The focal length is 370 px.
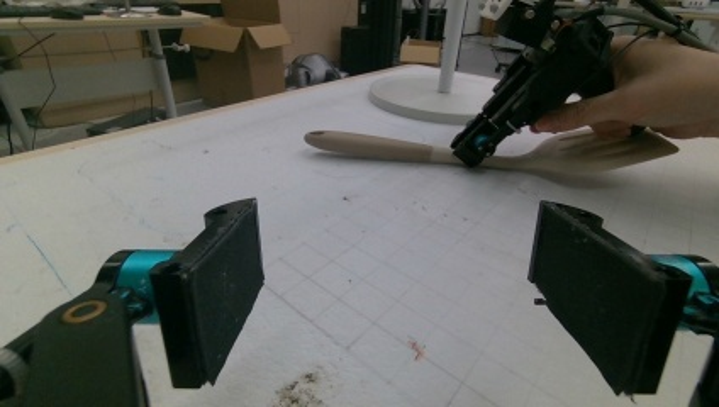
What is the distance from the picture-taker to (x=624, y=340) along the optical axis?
68mm

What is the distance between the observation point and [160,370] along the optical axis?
0.153m

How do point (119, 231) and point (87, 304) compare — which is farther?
point (119, 231)

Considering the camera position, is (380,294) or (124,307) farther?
(380,294)

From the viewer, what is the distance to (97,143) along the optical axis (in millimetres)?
353

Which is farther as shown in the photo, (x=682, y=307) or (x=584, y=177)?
(x=584, y=177)

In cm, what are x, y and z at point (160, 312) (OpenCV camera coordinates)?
(-3.7, 2.0, 6.7)

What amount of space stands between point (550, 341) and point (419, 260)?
0.079 meters

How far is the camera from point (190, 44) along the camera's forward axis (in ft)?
7.095

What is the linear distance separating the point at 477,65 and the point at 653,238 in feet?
12.445

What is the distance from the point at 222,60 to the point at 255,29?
31.2 centimetres

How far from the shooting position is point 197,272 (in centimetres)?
6.7

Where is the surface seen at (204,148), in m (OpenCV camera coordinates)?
(-0.148, -0.052, 0.350)

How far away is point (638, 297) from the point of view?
0.064 meters

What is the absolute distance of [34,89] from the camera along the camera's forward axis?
1486mm

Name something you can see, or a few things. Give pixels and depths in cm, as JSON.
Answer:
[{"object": "spatula", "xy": [373, 148], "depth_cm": 33.3}]

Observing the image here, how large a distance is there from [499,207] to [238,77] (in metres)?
2.226

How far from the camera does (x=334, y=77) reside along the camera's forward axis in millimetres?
2549
